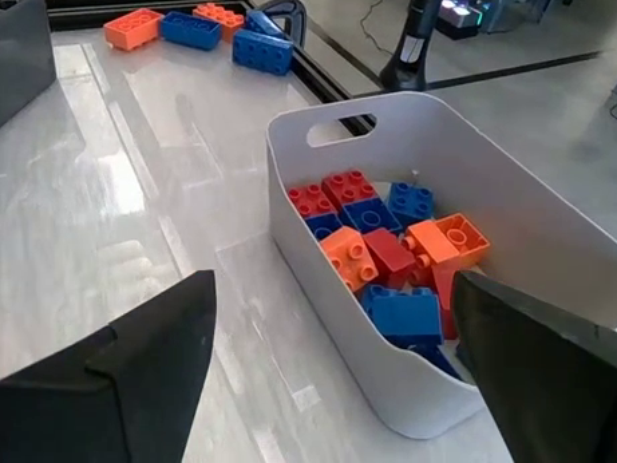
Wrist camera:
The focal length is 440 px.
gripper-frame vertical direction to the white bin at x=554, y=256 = Down
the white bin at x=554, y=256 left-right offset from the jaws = Right: 14.6 cm
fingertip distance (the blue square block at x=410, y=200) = 22.5 cm
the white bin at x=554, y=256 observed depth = 25.3 cm
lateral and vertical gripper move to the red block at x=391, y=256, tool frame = Right: 5.2 cm, down: 5.7 cm
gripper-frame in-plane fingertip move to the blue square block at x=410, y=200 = Right: 7.8 cm, down: 4.2 cm
